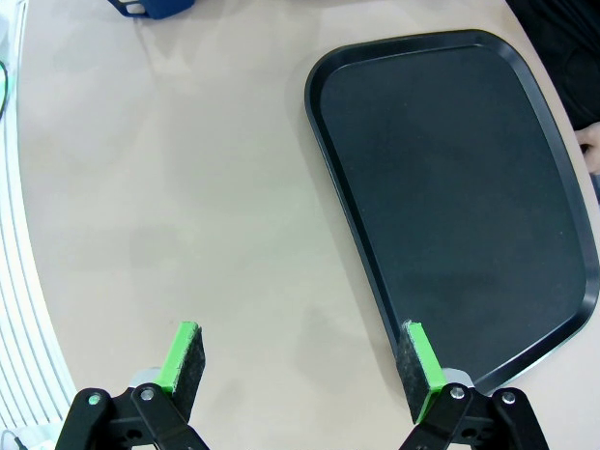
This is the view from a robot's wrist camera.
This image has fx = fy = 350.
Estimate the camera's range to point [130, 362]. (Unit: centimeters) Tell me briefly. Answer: Roughly 25.9 cm.
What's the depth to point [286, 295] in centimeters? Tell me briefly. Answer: 27.4 cm.
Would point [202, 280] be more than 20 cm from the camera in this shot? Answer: yes
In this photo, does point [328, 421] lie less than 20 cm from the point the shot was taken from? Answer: no
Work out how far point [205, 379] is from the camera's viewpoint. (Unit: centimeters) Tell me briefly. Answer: The depth is 26.2 cm.
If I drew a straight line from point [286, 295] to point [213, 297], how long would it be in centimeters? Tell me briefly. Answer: It's about 5.9 cm.
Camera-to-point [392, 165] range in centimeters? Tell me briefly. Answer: Its depth is about 28.8 cm.
